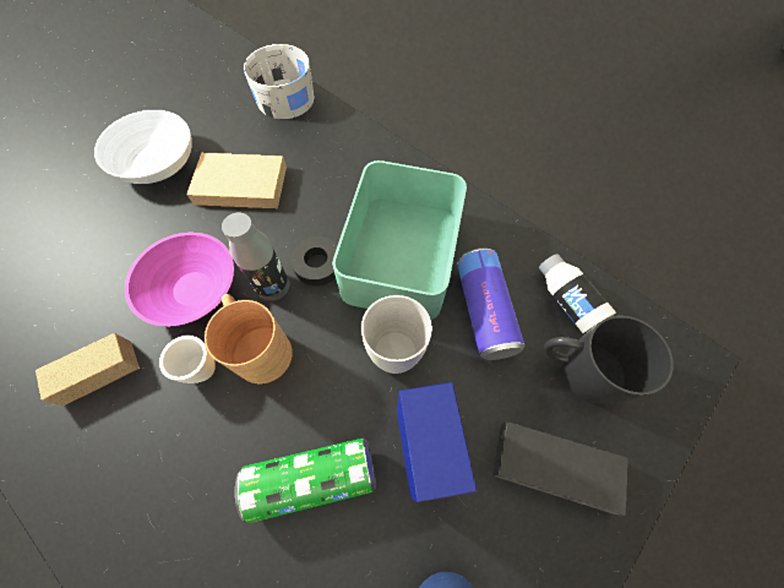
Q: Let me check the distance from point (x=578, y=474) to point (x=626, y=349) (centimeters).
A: 15.9cm
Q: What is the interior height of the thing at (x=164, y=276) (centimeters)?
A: 3.4cm
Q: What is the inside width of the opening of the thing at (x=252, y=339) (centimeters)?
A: 6.9cm
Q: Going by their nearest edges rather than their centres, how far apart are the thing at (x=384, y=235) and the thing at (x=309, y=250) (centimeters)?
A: 0.7cm
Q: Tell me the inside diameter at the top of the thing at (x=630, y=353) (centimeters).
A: 8.0cm
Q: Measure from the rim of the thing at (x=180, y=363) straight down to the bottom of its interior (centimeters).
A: 4.2cm
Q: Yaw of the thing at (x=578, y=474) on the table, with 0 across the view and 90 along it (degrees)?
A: 17°
